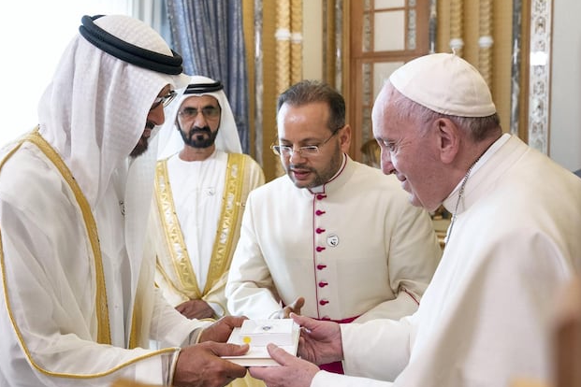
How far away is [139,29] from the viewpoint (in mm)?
2176

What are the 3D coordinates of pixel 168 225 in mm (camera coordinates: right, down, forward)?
(-829, 220, 4155)

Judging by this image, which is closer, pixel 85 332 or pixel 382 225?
pixel 85 332

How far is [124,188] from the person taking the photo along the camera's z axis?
232 centimetres

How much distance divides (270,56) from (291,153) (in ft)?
13.1

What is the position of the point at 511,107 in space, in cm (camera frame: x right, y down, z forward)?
(236, -93, 669)

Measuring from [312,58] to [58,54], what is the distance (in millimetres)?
3468

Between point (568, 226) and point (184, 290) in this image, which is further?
point (184, 290)

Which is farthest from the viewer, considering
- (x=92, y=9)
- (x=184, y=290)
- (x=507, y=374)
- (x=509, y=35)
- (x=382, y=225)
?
(x=509, y=35)

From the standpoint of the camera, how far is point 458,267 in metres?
1.62

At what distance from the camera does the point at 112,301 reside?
83.2 inches

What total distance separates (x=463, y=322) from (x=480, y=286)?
10 cm

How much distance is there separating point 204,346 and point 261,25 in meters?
4.98

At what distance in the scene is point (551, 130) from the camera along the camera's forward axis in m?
6.48

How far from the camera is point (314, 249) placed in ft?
9.91

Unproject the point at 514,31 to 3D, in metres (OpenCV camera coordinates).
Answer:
(2.38, -1.73, 6.67)

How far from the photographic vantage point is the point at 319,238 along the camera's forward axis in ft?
9.95

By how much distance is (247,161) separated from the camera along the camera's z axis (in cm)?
445

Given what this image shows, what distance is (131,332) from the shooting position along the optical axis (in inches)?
89.7

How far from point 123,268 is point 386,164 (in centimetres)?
104

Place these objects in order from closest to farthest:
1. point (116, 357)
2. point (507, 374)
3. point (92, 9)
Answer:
1. point (507, 374)
2. point (116, 357)
3. point (92, 9)

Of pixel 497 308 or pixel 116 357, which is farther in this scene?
pixel 116 357

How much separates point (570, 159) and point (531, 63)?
1082 mm
